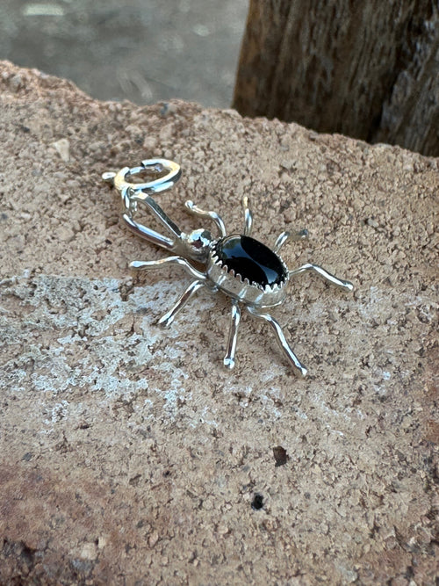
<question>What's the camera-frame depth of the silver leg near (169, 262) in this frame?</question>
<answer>The silver leg near (169, 262) sits about 0.104 m away.</answer>
